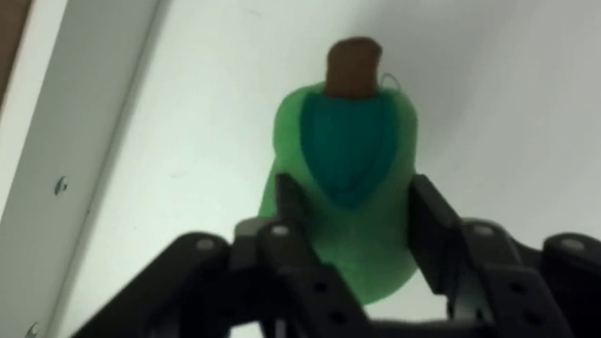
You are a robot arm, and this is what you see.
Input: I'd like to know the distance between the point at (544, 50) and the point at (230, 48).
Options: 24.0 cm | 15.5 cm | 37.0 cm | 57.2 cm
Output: 15.5 cm
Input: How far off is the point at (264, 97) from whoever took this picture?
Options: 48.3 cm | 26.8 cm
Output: 26.8 cm
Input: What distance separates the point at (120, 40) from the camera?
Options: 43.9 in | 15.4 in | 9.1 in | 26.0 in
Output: 9.1 in
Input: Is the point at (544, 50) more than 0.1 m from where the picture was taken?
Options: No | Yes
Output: Yes
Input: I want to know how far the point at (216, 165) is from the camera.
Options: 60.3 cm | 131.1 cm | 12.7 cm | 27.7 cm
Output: 27.7 cm
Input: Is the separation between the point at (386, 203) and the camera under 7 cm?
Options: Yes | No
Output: No
